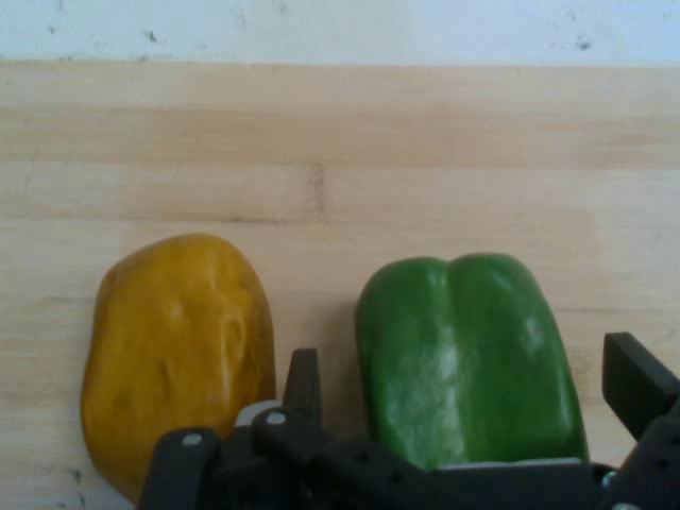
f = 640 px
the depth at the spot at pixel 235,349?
roughly 7.4 inches
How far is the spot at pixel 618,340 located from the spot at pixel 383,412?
roughly 2.5 inches
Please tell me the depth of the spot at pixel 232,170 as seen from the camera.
roughly 10.2 inches
